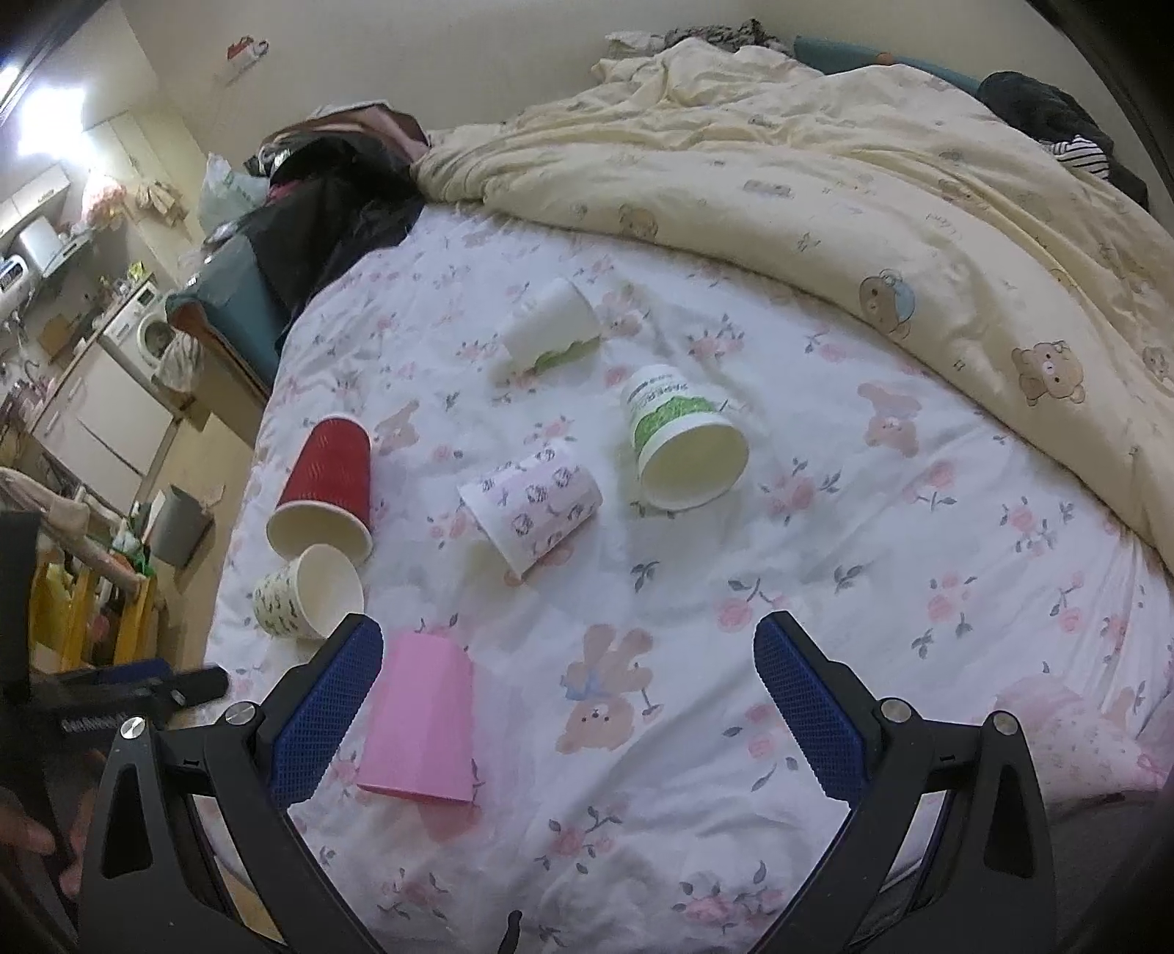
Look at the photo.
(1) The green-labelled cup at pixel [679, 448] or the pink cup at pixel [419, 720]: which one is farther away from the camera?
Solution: the green-labelled cup
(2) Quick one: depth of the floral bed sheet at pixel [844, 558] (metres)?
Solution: 0.230m
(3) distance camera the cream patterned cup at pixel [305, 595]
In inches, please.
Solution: 10.2in
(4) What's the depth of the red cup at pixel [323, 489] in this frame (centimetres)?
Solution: 30.0cm
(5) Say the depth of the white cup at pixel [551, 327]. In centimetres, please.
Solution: 37.0cm
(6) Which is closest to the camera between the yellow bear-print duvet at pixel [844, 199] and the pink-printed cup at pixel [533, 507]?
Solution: the pink-printed cup
